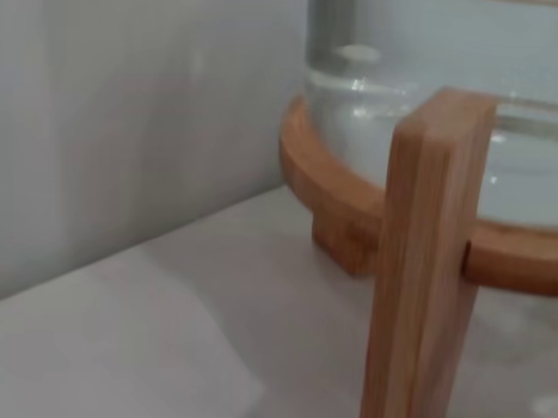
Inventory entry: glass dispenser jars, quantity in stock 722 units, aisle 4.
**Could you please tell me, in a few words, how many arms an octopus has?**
Eight arms

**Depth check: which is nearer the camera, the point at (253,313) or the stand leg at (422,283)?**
the stand leg at (422,283)

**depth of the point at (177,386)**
around 283 mm

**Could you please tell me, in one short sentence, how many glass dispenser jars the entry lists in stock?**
The entry lists 722 units in stock.

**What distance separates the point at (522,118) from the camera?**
around 204 mm

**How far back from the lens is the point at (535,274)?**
around 192 mm

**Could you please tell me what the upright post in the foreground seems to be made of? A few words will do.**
Light brown wood

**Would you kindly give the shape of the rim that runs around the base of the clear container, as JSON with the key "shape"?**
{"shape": "ring"}

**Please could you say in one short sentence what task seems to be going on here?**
The camera seems to be moving in close to a clear container on a stand, though the exact task isn't clear.

